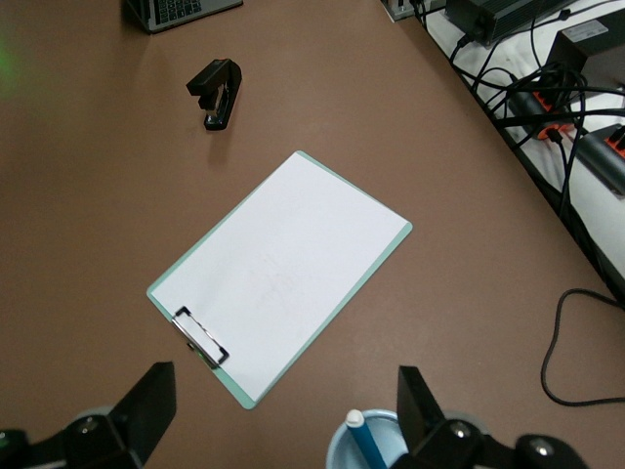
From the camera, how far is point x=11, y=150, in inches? About 28in
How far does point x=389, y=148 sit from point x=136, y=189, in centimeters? About 41cm
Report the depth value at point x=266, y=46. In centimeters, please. About 73cm
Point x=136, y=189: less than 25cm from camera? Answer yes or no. No
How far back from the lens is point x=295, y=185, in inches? About 22in
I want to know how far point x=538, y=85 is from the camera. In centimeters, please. About 53cm
